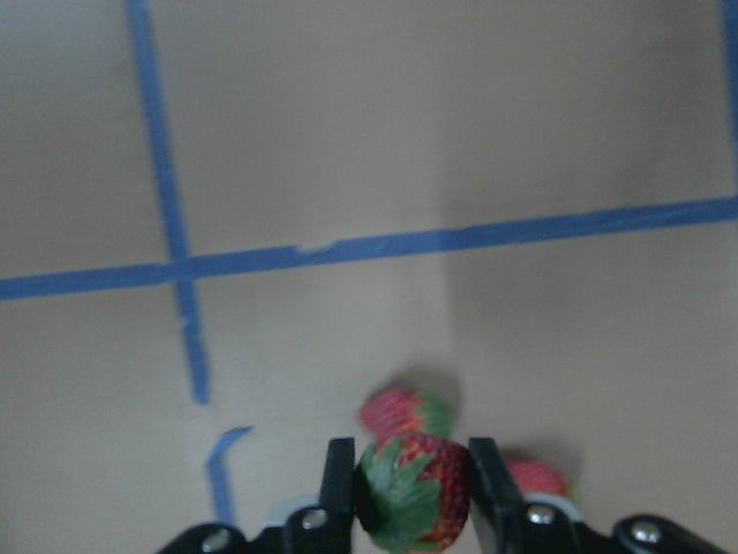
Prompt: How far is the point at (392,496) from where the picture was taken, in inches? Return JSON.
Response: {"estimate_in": 5.2}

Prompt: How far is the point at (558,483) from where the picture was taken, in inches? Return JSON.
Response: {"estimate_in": 8.5}

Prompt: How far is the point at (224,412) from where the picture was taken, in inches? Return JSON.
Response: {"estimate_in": 9.6}

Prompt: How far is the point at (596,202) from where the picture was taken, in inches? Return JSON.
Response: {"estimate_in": 8.7}

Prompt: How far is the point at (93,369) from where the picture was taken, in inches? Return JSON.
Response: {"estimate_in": 9.7}

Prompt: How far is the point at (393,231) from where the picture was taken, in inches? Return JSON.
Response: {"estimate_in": 9.0}

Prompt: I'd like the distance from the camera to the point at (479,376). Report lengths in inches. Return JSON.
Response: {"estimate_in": 9.2}

